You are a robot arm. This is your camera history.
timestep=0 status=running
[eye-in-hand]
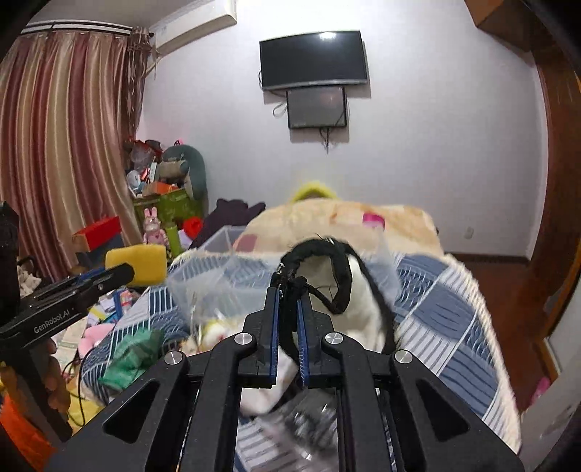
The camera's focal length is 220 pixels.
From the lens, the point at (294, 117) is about 1.35 m away.
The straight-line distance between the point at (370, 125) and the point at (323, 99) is 0.36 m.
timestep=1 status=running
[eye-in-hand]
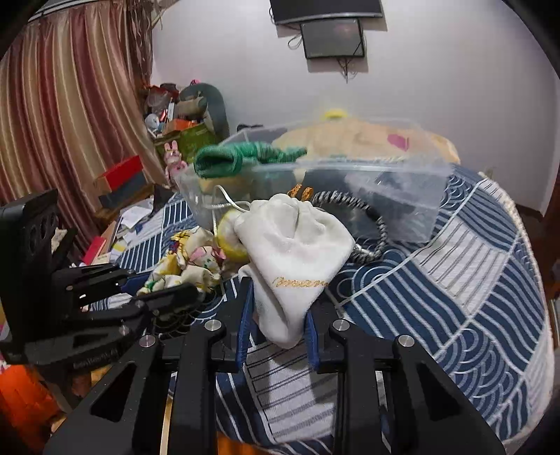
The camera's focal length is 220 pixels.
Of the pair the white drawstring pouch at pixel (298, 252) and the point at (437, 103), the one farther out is the point at (437, 103).
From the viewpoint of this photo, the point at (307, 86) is 1.27 m away.
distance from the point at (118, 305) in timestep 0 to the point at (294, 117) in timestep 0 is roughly 1.45 m
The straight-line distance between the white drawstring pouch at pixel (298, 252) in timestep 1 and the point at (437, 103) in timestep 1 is 1.61 m.
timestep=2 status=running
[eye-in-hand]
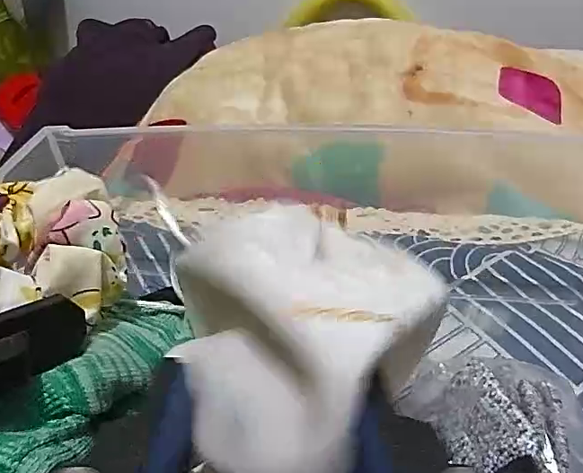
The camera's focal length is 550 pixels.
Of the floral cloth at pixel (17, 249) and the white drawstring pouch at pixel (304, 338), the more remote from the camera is the floral cloth.
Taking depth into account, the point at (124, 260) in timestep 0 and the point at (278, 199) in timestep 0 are 1.58 m apart.
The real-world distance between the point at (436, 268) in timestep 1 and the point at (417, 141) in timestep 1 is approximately 0.15 m.
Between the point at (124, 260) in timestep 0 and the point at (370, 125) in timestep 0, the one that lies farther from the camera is the point at (370, 125) in timestep 0.
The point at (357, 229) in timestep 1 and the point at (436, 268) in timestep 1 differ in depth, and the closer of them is the point at (436, 268) in timestep 1.
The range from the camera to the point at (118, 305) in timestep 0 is 0.62 m.
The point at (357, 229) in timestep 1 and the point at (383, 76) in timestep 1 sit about 1.46 m from each other.
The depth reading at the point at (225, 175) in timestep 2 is 0.23 m.
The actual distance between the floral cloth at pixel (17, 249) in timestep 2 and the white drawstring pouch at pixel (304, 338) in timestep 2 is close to 0.09 m.
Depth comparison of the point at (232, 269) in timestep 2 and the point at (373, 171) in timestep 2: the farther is the point at (373, 171) in timestep 2.
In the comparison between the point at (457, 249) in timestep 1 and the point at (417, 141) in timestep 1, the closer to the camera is the point at (457, 249) in timestep 1.
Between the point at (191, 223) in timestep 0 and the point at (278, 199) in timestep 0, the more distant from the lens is the point at (278, 199) in timestep 0.
